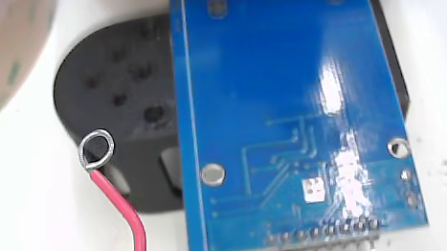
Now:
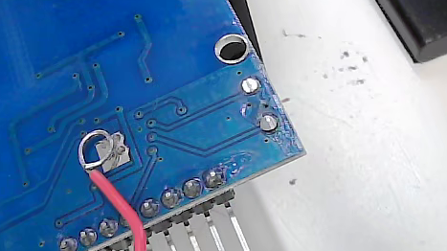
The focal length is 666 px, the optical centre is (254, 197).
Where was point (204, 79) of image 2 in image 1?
[378, 162]
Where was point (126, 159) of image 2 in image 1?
[321, 196]
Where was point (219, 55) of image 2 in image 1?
[390, 149]
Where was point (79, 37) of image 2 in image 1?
[301, 107]
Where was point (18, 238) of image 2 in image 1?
[235, 224]
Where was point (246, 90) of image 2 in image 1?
[402, 177]
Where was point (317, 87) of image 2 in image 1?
[422, 180]
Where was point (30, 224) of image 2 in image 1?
[246, 218]
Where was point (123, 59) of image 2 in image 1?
[330, 133]
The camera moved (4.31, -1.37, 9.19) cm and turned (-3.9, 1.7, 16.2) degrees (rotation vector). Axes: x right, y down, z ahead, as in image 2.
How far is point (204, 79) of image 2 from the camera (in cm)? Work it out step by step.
Match in image 1: (378, 162)
Lens distortion: small
With the camera's turn undone = (378, 162) rotated by (3.9, -1.7, -16.2) degrees = (338, 87)
Parallax in x = 338 - 204 = 134 px
Pixels from centre = 338 - 254 = 84 px
Depth = (focal length * move right - pixels from centre * move ahead) / parallax = (666 * 4.31 - 84 * 9.19) / 134 = (2870.46 - 771.96) / 134 = 2098.5 / 134 = 15.7 cm
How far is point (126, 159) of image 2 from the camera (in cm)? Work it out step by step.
Match in image 1: (321, 196)
Lens distortion: small
With the camera's turn undone = (321, 196) rotated by (3.9, -1.7, -16.2) degrees = (292, 135)
Parallax in x = 292 - 126 = 166 px
Pixels from centre = 292 - 254 = 38 px
Depth = (focal length * move right - pixels from centre * move ahead) / parallax = (666 * 4.31 - 38 * 9.19) / 166 = (2870.46 - 349.22) / 166 = 2521.24 / 166 = 15.2 cm
